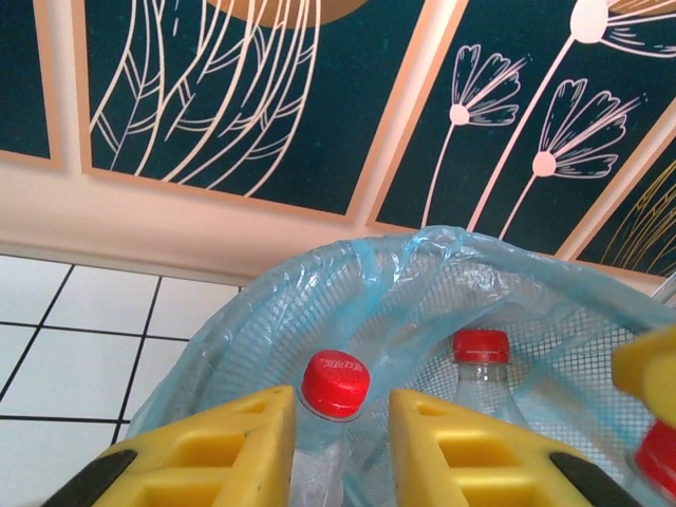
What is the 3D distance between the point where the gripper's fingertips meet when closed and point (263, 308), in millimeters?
75

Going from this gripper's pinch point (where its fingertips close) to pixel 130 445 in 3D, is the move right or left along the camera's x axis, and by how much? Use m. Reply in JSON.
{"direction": "left", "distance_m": 0.034}

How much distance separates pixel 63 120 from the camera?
43.8 cm

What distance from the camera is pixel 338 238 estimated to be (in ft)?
1.906

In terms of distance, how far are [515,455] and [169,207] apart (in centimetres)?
51.9

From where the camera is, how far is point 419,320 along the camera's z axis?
0.772 feet

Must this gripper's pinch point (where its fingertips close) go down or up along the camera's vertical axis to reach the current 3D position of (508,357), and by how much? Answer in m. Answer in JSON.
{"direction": "down", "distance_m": 0.024}

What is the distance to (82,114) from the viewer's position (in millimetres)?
437

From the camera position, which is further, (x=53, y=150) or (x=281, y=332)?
(x=53, y=150)

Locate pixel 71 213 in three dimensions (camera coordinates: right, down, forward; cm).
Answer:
(-32.3, -5.1, 50.5)

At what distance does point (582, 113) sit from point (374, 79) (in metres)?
0.268

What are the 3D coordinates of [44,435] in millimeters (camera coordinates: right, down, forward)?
(-245, 151, 348)

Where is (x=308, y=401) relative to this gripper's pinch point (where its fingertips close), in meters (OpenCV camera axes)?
(-0.013, 0.031, 0.091)

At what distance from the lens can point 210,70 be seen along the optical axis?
0.426 metres

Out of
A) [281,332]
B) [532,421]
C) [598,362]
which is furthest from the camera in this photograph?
[532,421]

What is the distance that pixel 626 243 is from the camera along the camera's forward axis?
2.167 ft

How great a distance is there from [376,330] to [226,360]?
0.111 m

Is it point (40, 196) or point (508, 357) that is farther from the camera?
point (40, 196)

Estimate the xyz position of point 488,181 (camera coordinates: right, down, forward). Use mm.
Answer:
(203, -99, 554)

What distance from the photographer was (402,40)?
0.432 metres

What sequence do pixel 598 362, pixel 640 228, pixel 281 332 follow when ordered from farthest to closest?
pixel 640 228, pixel 598 362, pixel 281 332

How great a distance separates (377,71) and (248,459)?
45.3 centimetres

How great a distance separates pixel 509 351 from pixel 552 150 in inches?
15.60

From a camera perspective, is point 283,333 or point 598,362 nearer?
point 283,333

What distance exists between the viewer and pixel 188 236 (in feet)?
1.792

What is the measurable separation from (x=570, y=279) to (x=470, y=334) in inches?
2.41

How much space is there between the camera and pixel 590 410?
23.4 cm
